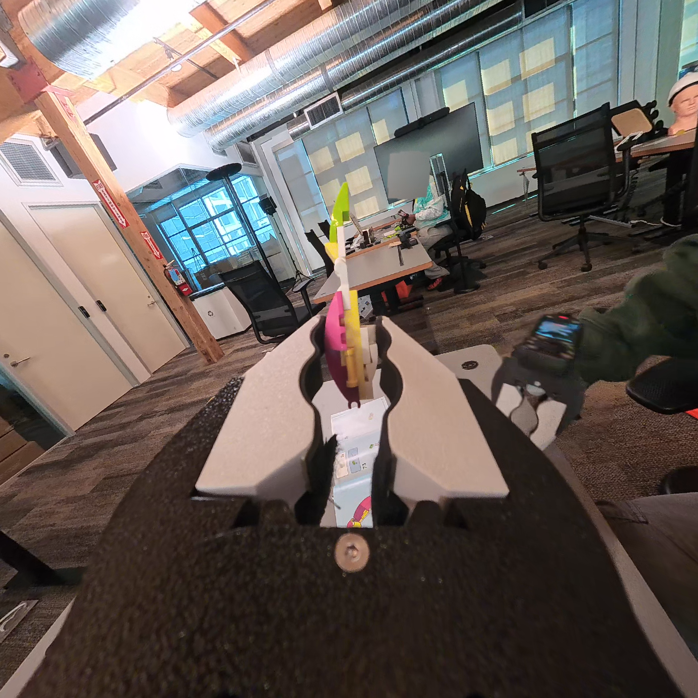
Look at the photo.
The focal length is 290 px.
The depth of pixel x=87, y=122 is 134 in.
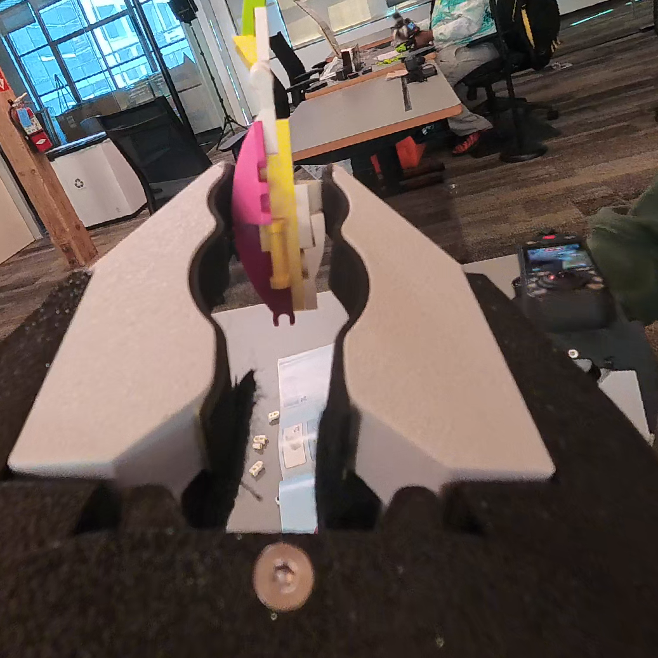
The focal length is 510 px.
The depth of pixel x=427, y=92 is 75 in.
